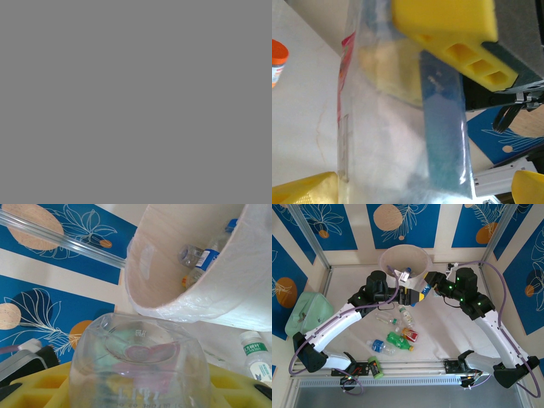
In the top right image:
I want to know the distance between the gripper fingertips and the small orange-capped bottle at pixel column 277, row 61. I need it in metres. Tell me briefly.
That's about 0.407m.
